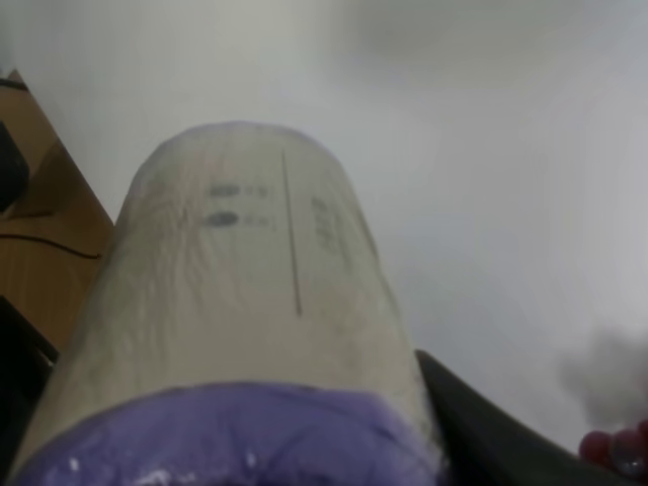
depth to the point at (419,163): 0.350 meters
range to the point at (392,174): 0.357 meters
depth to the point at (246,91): 0.395 meters
